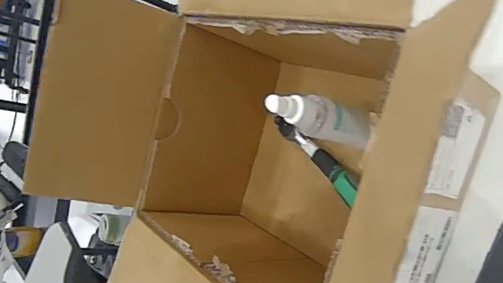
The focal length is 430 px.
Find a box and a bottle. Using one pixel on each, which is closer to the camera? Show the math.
Box: at (211, 135), depth ≈ 55.0 cm
Bottle: at (319, 118), depth ≈ 39.6 cm
Depths: 39.6 < 55.0
Closer: bottle
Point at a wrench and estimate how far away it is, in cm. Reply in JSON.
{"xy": [332, 174], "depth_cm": 47.0}
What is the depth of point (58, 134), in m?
0.448
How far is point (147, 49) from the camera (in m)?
0.465
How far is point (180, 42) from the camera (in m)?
0.482
